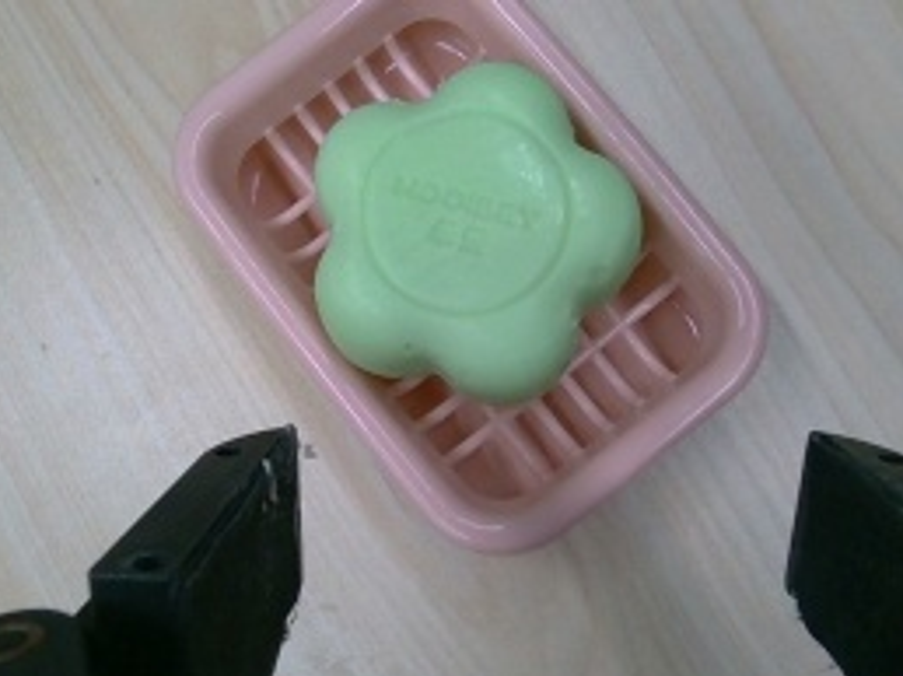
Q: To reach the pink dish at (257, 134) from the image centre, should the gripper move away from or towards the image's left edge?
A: towards
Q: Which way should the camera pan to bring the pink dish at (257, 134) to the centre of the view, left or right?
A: left
